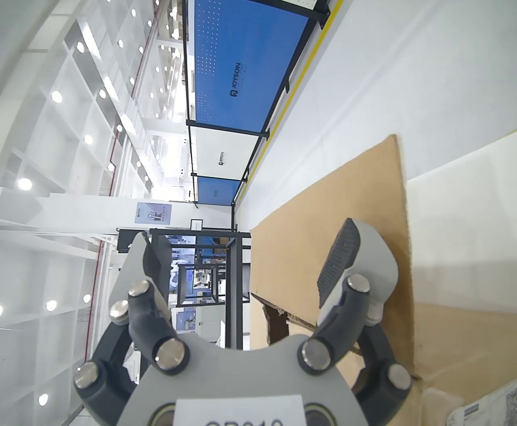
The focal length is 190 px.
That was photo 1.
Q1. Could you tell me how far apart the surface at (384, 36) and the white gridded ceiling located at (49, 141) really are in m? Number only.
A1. 4.66

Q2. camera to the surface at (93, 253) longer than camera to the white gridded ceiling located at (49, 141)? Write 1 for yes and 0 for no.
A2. 1

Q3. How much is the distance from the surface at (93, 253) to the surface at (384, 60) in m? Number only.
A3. 5.60

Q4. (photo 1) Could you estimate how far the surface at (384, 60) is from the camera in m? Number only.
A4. 1.00

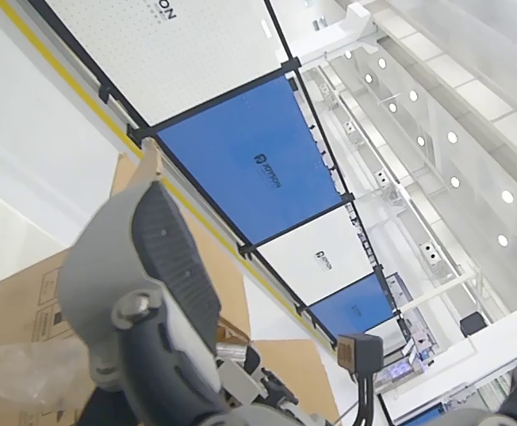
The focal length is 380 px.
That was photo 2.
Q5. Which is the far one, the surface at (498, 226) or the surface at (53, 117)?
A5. surface at (498, 226)

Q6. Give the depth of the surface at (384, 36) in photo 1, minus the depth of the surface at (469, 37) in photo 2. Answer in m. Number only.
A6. -4.56

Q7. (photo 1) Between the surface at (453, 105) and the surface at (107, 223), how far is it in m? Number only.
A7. 3.91

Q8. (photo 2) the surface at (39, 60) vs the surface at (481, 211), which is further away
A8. surface at (481, 211)

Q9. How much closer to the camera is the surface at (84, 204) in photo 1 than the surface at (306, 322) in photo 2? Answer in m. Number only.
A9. 1.73

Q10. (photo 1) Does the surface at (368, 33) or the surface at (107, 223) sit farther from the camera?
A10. surface at (107, 223)

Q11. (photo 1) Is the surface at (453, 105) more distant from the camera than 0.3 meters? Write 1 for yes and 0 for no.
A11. 1

